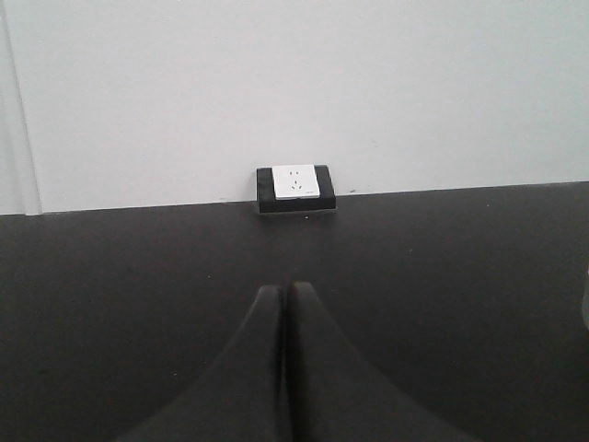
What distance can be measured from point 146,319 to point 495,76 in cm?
80.0

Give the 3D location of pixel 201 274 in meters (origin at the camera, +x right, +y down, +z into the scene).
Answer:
(-0.113, 0.100, 0.614)

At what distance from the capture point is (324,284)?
1.892 feet

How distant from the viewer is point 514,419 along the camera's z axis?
352 mm

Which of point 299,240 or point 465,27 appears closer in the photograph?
point 299,240

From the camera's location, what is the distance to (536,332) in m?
0.462

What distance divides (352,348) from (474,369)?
0.384 meters

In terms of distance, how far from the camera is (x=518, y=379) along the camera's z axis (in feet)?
1.299

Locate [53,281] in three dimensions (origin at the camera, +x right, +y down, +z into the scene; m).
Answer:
(-0.308, 0.108, 0.612)

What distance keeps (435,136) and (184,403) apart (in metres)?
0.946

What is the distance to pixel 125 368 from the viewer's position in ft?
1.402

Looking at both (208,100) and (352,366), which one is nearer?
(352,366)

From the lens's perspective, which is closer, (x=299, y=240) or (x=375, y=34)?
(x=299, y=240)

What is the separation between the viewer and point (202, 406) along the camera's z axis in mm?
66

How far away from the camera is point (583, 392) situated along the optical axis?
376 mm

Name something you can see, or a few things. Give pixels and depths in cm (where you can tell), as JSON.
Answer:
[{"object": "jar", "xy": [586, 295]}, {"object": "socket", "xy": [294, 188], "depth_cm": 86.6}]

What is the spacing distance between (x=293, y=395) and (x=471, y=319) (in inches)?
17.14

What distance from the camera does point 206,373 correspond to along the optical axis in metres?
0.075
